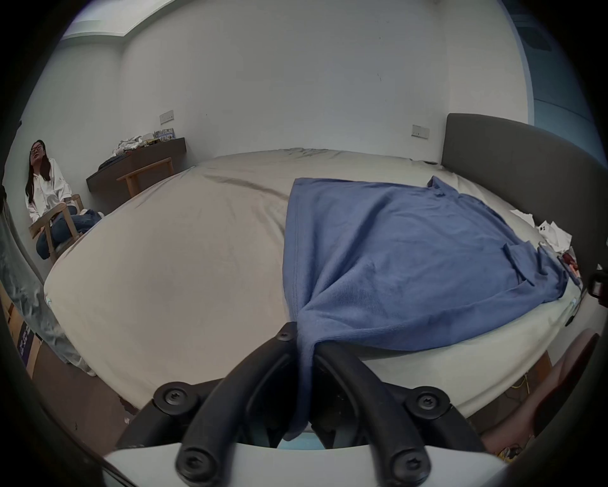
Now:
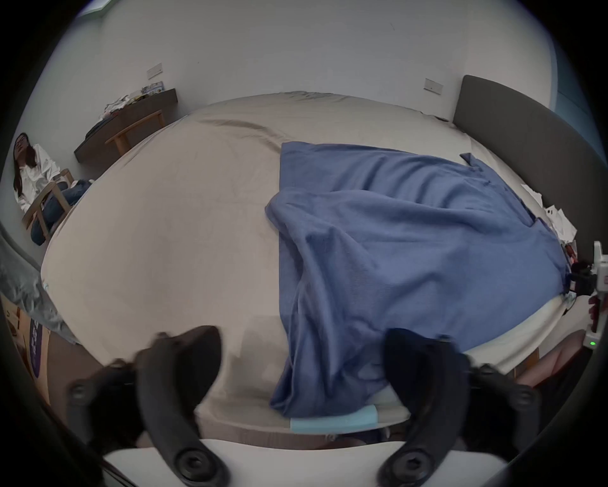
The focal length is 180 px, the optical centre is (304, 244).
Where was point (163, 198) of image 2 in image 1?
[172, 247]
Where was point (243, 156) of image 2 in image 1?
[243, 214]
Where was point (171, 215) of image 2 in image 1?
[178, 262]
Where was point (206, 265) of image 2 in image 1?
[207, 306]
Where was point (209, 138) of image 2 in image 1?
[214, 194]
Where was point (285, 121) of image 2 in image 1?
[282, 180]
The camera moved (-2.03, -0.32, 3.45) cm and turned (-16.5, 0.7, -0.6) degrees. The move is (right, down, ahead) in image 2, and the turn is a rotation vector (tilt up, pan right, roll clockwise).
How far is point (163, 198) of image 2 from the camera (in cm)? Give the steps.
Same point in image 1: (172, 247)
Lens distortion: too large to triangulate
Estimated depth ≈ 21.0 cm
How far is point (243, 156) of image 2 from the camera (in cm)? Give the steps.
Same point in image 1: (243, 214)
Lens distortion: too large to triangulate
Estimated depth ≈ 27.3 cm
